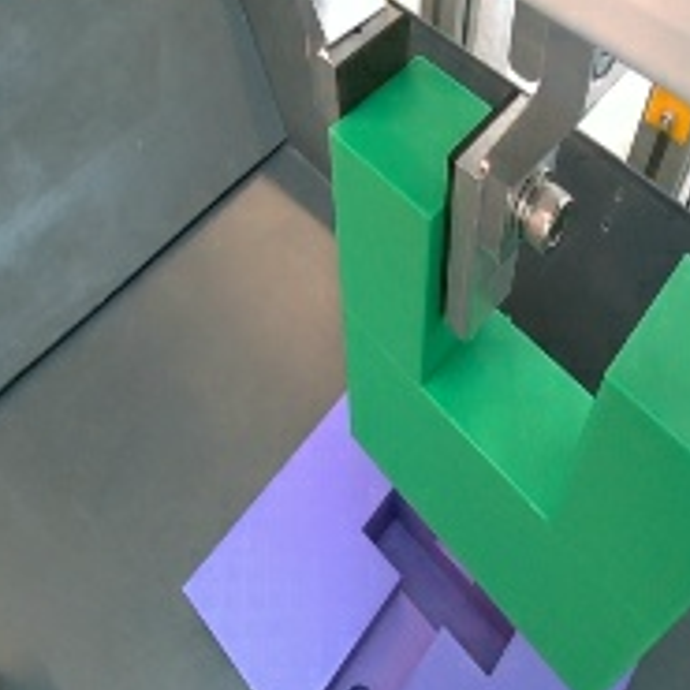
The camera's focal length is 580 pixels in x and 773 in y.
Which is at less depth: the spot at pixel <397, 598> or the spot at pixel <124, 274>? The spot at pixel <397, 598>
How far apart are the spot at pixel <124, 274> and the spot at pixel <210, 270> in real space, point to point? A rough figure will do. Around 76 millimeters
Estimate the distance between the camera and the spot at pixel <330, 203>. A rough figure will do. Around 578 millimeters
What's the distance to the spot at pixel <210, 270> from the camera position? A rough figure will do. Around 549 millimeters
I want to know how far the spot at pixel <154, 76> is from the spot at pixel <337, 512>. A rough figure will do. Around 362 millimeters
